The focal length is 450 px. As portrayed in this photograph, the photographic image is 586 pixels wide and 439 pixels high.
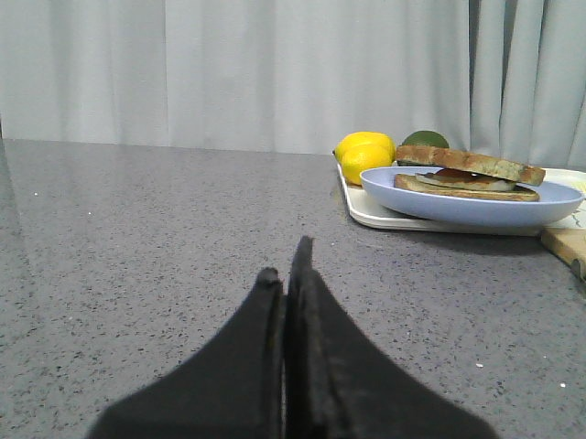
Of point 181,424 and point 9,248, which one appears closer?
point 181,424

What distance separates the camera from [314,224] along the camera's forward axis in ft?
1.510

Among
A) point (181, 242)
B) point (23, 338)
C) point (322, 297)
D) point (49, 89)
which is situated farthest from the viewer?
point (49, 89)

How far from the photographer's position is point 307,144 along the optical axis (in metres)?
0.779

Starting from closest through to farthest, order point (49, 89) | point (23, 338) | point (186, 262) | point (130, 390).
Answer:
point (130, 390), point (23, 338), point (186, 262), point (49, 89)

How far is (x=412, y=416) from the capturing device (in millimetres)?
60

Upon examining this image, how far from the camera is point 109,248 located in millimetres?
386

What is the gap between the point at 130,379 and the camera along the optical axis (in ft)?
0.778

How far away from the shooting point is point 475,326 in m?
0.301

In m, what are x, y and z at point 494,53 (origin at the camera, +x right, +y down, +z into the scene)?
(0.323, -0.234, 0.728)

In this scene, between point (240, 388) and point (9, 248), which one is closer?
point (240, 388)

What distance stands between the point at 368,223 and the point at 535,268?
15.1cm

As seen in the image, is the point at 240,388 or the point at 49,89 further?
the point at 49,89

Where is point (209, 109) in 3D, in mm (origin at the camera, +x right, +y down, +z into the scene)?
(-142, -151, 754)

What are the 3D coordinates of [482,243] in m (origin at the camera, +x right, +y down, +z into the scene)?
(0.183, 0.043, 0.437)

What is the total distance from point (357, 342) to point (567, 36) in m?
0.818

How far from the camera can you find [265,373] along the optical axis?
0.229ft

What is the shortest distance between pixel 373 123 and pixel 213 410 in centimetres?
74.1

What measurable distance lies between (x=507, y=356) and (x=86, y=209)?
40.8 cm

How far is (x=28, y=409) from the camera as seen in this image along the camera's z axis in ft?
0.705

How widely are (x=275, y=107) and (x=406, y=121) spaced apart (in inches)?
8.90

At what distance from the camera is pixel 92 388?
23.0 cm

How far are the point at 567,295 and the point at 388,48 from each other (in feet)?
1.637
